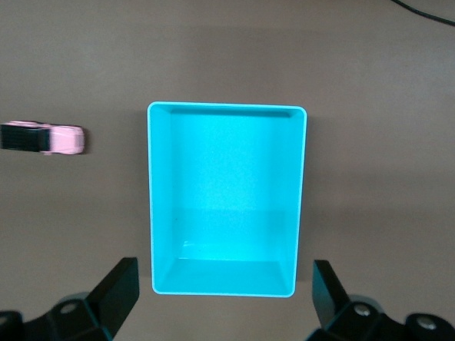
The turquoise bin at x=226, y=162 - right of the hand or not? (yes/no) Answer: No.
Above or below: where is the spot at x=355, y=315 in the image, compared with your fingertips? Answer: Below.
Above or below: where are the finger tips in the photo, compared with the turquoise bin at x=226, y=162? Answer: Below.
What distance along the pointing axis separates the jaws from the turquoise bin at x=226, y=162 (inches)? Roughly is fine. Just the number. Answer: 16
